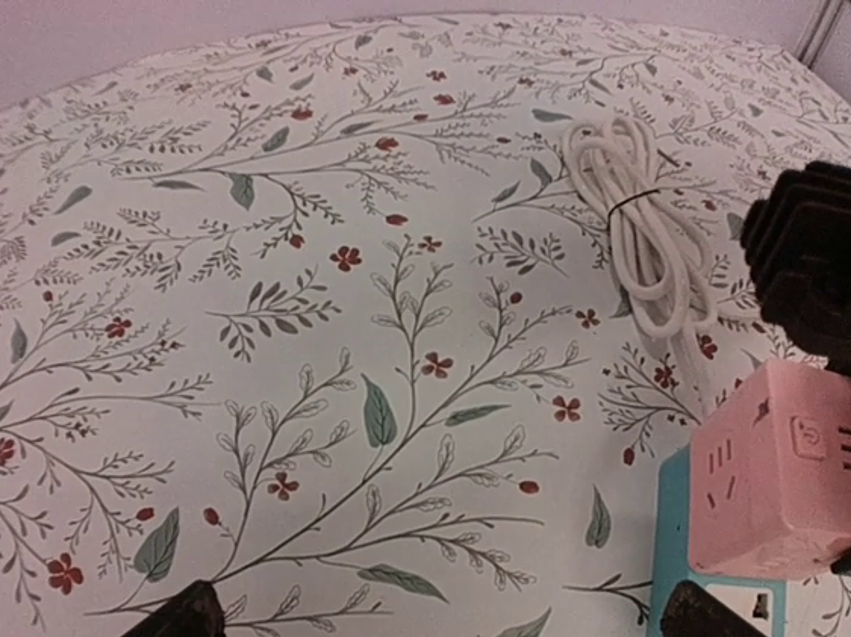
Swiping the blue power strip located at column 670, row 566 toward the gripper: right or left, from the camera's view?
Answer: left
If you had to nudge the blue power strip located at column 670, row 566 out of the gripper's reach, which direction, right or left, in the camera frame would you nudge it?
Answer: right
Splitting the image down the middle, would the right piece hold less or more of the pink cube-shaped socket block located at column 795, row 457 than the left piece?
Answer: more
